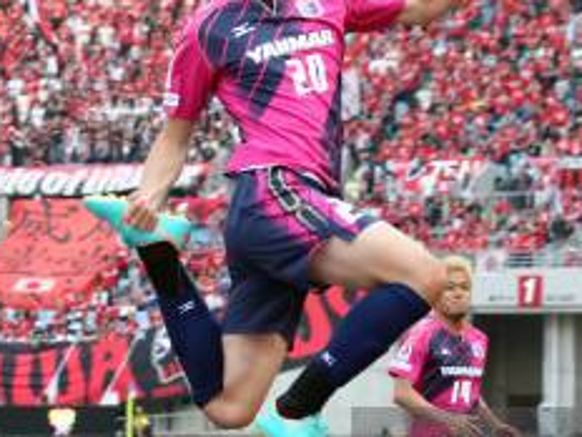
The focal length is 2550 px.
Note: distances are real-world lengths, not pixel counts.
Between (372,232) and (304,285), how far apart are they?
36cm

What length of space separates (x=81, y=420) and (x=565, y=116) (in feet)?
40.1

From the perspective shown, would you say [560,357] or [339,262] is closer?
[339,262]

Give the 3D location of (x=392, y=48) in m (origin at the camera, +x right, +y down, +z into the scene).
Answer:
(2.29, -3.81, 57.68)

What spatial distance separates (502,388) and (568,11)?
8373mm

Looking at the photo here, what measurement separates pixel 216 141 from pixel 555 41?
792 centimetres

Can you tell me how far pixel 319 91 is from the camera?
9484 millimetres

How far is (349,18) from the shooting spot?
9694 millimetres

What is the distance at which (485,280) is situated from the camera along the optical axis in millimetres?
49753

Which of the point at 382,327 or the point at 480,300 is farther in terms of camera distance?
the point at 480,300

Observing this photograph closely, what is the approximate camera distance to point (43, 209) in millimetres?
58899

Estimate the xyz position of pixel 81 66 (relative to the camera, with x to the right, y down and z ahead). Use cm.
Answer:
(-511, -370, 6211)

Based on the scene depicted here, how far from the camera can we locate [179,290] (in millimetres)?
9738

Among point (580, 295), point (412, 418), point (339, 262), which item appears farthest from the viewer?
point (580, 295)

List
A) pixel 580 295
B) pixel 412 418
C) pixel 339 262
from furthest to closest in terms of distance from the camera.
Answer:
pixel 580 295 > pixel 412 418 > pixel 339 262

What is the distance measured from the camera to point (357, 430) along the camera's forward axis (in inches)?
1734

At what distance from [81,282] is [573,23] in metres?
12.3

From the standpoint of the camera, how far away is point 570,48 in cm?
5510

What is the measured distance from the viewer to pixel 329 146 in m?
9.55

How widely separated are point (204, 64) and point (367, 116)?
151 feet

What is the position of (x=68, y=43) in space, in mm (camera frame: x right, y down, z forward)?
(-5473, -4297, 62810)

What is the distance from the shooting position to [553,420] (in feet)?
91.9
